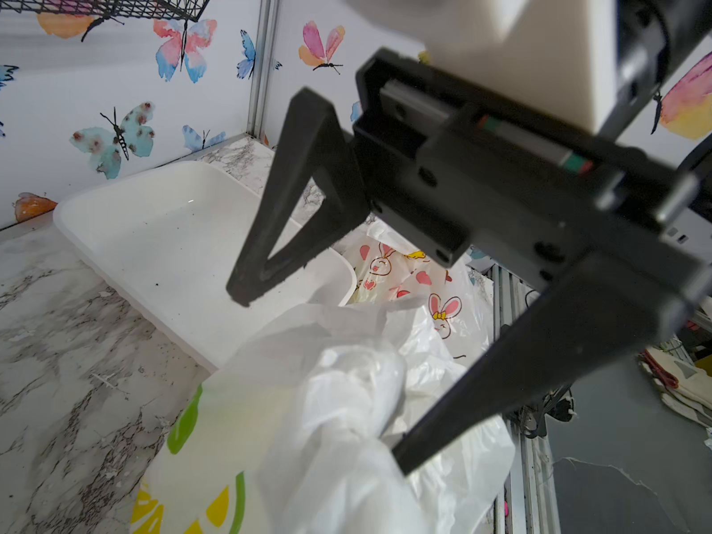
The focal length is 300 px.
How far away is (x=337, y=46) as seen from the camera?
68.4 centimetres

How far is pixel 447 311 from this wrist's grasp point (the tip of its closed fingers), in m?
0.376

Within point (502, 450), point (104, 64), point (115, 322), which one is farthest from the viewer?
point (104, 64)

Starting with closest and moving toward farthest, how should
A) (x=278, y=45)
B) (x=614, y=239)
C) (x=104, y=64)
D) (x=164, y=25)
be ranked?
1. (x=614, y=239)
2. (x=104, y=64)
3. (x=164, y=25)
4. (x=278, y=45)

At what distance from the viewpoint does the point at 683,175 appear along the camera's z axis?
0.073 m

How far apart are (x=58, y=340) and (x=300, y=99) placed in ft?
1.317

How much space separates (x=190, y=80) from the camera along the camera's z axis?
56.2 centimetres

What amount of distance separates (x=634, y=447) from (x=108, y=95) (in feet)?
3.433

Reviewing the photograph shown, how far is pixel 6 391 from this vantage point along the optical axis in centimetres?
26.5

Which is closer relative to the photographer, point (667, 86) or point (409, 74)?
point (409, 74)

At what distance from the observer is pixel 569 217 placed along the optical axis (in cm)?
6.9

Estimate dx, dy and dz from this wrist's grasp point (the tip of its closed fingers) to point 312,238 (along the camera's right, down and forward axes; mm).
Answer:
(-12, -63, 32)

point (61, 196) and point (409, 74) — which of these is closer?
point (409, 74)

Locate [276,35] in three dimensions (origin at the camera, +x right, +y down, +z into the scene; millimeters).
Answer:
(-190, -511, 704)

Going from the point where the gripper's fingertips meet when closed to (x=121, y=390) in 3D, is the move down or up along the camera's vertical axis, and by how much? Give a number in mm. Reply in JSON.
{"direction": "down", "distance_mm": 73}

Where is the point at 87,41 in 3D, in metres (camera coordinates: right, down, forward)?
(-0.361, -0.283, 0.382)

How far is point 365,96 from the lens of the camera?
0.339ft

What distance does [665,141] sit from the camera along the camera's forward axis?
1.936 ft

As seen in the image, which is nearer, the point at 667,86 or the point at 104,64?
the point at 104,64

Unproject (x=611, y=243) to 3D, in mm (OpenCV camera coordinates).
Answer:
(51, -4, 64)

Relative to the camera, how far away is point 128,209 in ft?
1.380

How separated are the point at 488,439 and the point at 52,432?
0.377 metres

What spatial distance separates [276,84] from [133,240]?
0.534 meters

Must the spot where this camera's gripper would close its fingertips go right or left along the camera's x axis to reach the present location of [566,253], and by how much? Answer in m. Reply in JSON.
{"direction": "right", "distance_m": 0.054}

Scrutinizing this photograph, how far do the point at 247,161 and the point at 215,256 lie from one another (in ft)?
1.019

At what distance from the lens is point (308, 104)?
0.305ft

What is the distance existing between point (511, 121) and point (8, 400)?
443 mm
